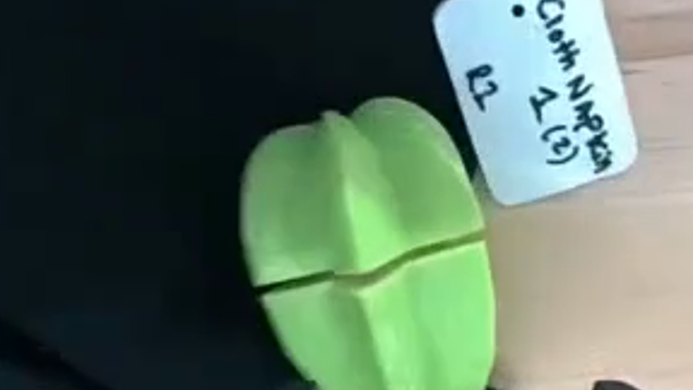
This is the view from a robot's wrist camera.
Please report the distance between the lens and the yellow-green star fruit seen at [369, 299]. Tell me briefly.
0.155 m from the camera.
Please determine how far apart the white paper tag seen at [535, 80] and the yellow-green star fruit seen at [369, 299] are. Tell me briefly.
About 0.064 m.
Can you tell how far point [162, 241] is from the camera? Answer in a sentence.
Point [162, 241] sits about 0.188 m away.
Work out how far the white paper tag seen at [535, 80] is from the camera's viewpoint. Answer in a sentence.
The white paper tag seen at [535, 80] sits about 0.177 m away.
